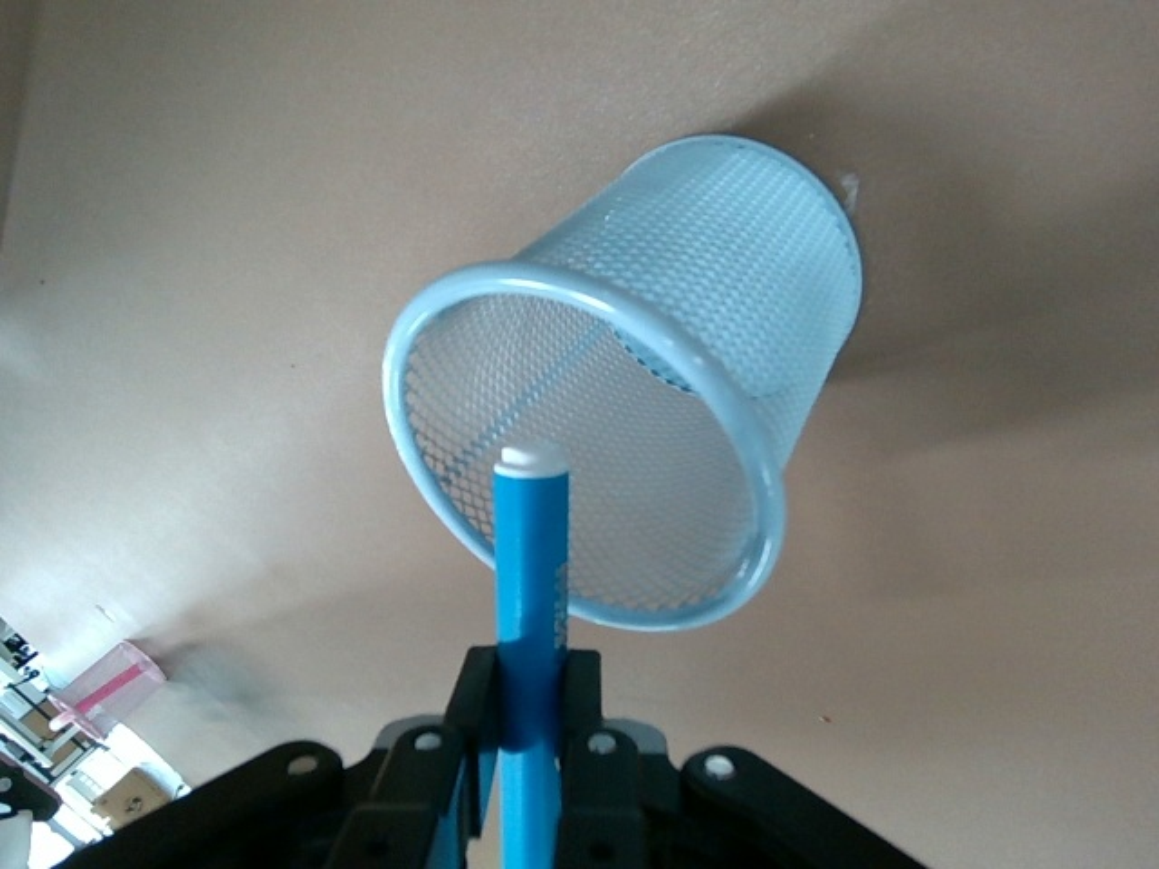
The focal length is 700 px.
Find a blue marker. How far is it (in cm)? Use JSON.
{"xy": [529, 471], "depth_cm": 14.1}
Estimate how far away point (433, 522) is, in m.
0.368
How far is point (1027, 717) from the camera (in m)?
0.248
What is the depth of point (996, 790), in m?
0.278
